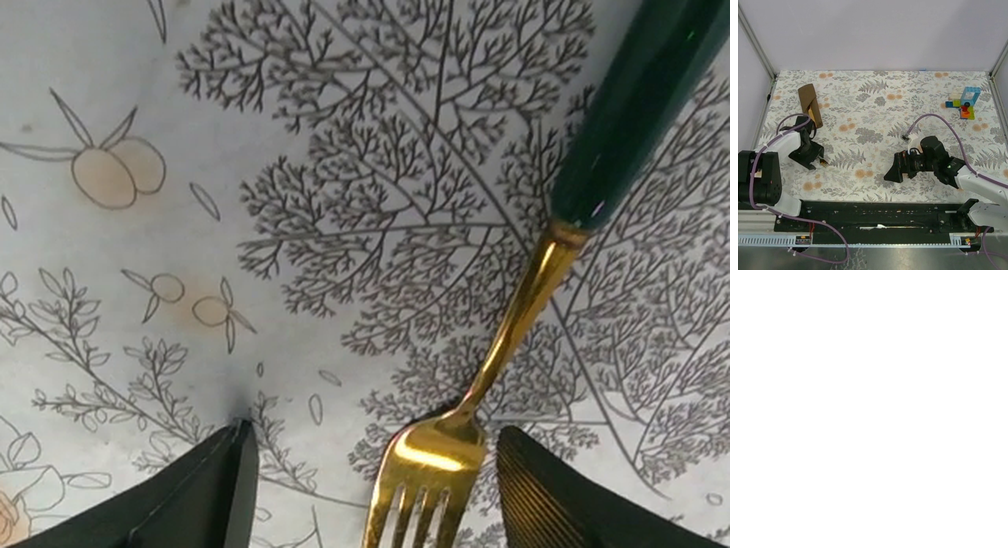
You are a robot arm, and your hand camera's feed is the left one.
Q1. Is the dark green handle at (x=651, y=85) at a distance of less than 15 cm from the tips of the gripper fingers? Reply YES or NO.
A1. YES

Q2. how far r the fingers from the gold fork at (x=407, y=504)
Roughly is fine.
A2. Distance is 3 cm.

